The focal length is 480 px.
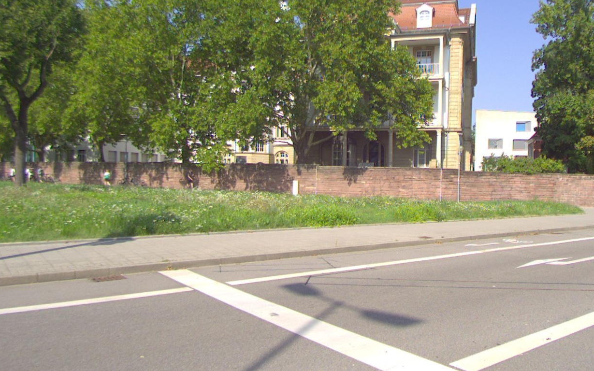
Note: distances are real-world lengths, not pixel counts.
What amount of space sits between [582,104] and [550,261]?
3778 centimetres

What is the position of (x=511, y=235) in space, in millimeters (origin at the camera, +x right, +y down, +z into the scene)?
(6708, 1513, 14511)

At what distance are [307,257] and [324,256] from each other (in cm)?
40

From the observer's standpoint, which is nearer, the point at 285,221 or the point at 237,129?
the point at 285,221

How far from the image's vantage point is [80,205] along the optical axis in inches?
570

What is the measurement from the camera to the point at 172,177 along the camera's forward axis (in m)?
41.9

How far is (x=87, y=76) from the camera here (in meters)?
35.9

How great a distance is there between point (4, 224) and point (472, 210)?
16.0m

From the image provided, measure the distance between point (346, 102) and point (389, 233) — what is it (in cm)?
1872

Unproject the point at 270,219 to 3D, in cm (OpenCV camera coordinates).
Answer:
(-72, 92, 1370)

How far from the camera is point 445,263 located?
9.24m

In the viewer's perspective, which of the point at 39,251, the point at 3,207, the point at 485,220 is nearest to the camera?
the point at 39,251

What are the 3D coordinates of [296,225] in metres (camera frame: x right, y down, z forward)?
(0.01, 1.11, 13.92)

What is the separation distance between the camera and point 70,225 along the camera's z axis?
11.3 m

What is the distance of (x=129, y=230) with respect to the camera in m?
11.5

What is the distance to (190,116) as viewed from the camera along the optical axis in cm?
3883

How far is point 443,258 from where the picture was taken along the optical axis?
9.84m

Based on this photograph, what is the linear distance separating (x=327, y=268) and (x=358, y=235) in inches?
168

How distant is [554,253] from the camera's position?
10497 mm

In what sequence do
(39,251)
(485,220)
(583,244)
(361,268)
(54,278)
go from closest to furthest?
(54,278)
(361,268)
(39,251)
(583,244)
(485,220)

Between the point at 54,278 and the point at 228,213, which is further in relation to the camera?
the point at 228,213

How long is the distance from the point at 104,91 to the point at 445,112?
29735 millimetres

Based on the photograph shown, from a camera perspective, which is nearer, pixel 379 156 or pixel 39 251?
pixel 39 251
